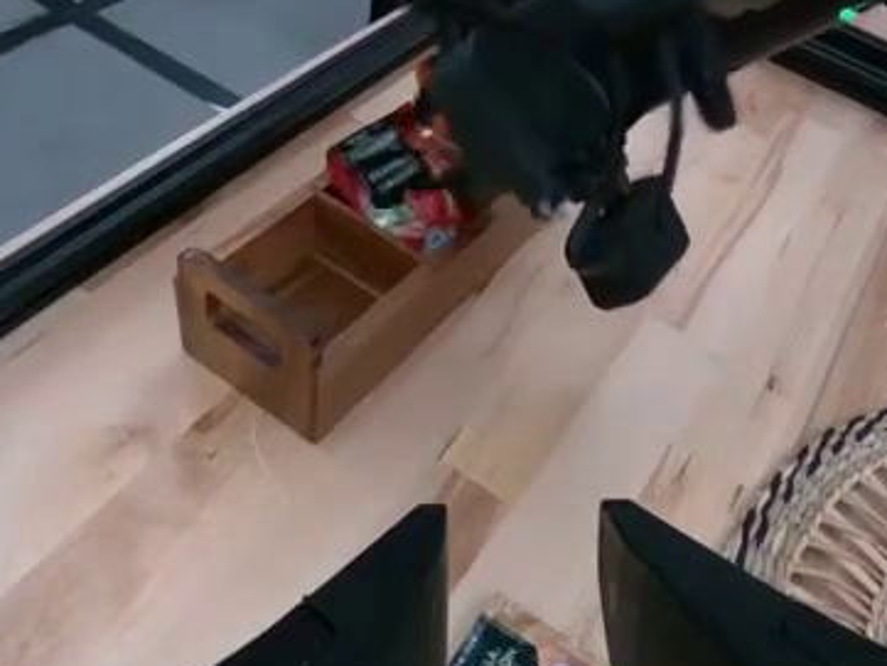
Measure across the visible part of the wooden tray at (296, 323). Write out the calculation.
Physical size ≈ 8.3 cm
Edges: (280, 216), (408, 352)
Size in pixels = √((408 − 280)² + (352 − 216)²) = 187 px
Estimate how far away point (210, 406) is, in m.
0.334
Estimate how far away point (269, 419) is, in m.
0.335
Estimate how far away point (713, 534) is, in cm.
33.8
